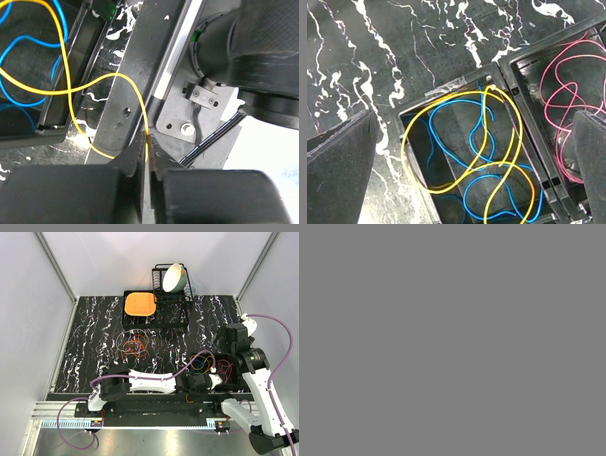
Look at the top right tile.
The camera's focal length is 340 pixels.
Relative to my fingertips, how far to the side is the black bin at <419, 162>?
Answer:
Left: 57 millimetres
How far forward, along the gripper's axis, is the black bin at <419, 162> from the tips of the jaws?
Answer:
69 millimetres
